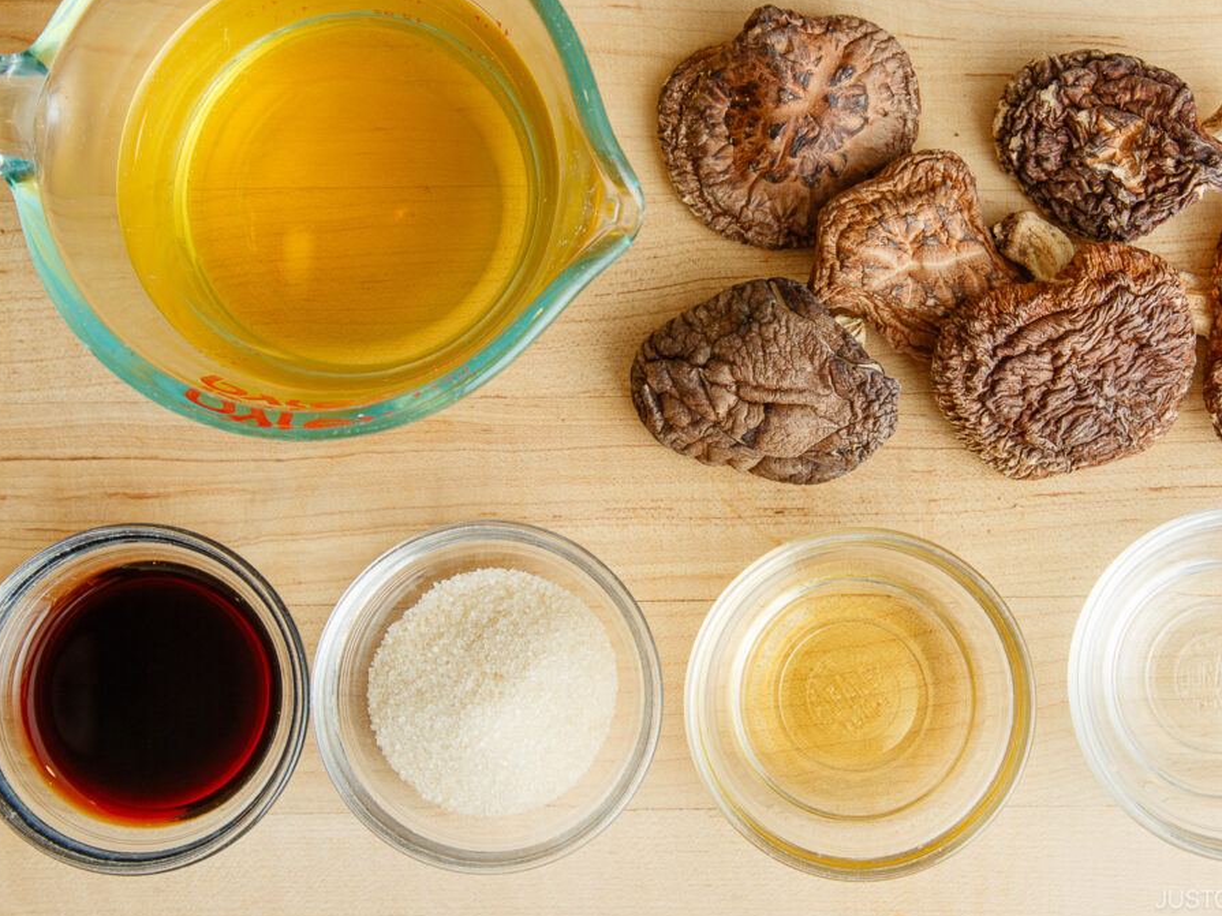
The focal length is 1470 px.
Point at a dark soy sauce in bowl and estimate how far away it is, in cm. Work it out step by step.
Position in the image: (149, 694)
Opposite edges: (74, 802), (224, 586)
Apparent size = sqrt((224 - 74)**2 + (802 - 586)**2) = 263 px
True size ~ 6.0 cm
Distance = focal length * true size / apparent size = 1470 * 6.0 / 263 = 33.5 cm
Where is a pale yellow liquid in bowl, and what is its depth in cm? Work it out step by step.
Position in the image: (332, 176)
Opposite edges: (175, 326), (493, 26)
Apparent size = sqrt((493 - 175)**2 + (326 - 26)**2) = 437 px
True size ~ 9.5 cm
Distance = focal length * true size / apparent size = 1470 * 9.5 / 437 = 32.0 cm
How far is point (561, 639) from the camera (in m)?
0.332
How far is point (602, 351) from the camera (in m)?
0.346
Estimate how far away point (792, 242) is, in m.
0.346
